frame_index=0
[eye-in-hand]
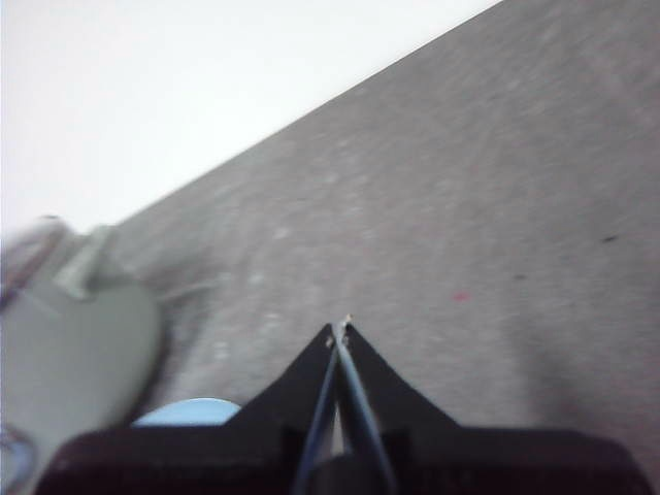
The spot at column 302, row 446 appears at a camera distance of 7.3 cm.
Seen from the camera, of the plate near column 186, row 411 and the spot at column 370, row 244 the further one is the spot at column 370, row 244.
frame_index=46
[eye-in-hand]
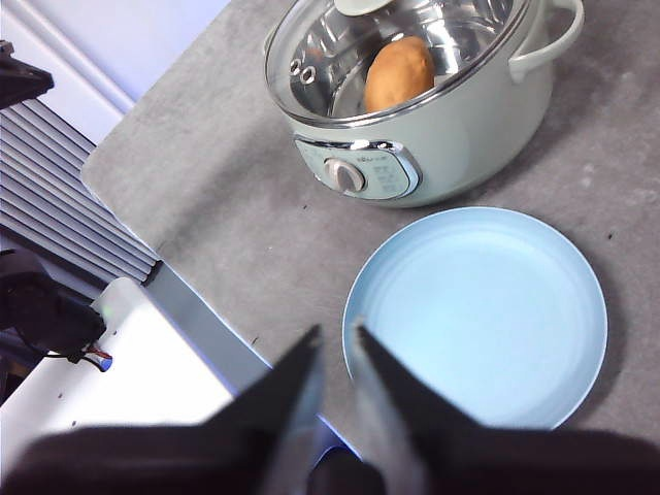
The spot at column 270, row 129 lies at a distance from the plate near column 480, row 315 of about 38.8 cm.
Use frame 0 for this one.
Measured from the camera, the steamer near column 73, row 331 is 33.7 cm away.
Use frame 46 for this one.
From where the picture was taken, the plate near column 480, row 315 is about 37.7 cm away.
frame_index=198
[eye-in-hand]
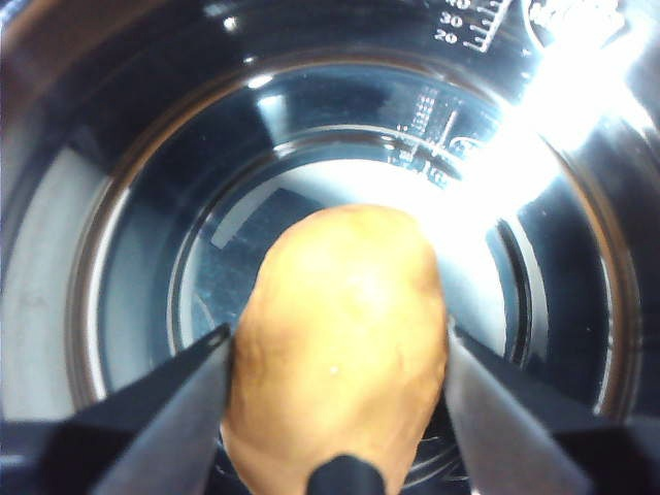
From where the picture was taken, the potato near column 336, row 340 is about 10.7 cm away.
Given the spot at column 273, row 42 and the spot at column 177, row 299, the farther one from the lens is the spot at column 177, row 299.
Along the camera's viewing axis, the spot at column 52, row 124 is 12.6 cm out.
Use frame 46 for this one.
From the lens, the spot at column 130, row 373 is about 51.7 cm away.
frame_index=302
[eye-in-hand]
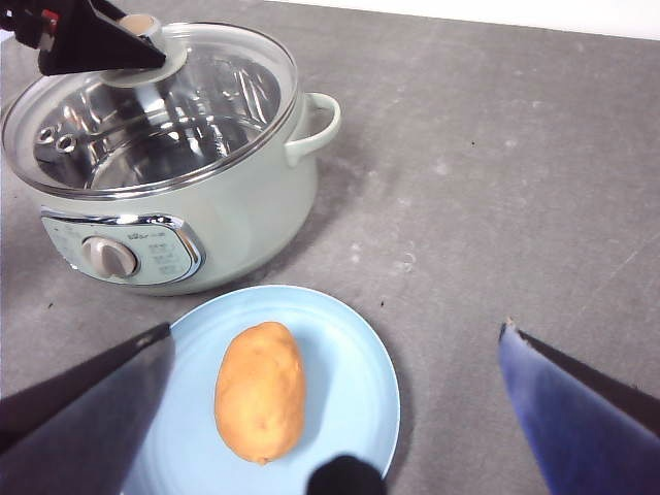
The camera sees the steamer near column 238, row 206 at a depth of 35.2 cm.
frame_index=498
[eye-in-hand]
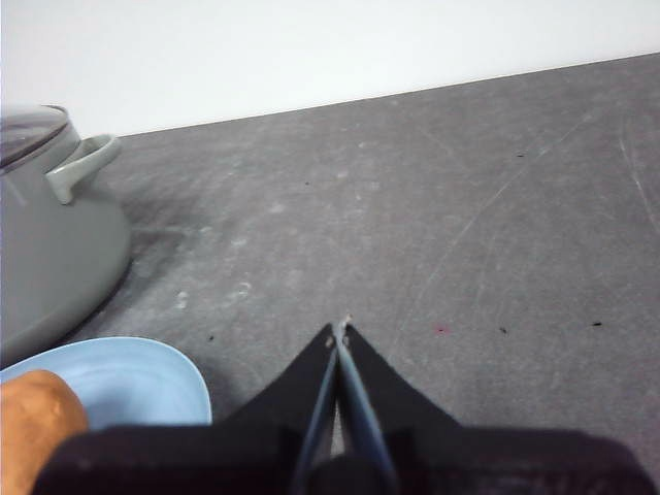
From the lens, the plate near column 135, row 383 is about 29.9 cm away.
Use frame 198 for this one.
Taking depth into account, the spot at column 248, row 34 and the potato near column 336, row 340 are 9.7 cm apart.
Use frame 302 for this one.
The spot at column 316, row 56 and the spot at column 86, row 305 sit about 45.7 cm from each other.
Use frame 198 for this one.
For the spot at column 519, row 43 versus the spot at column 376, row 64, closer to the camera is the spot at column 519, row 43.
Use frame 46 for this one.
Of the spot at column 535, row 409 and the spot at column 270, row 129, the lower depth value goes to the spot at column 535, row 409.
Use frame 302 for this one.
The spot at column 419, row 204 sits 47.3 cm from the camera.
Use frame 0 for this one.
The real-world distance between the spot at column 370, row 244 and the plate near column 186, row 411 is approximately 18.4 cm.
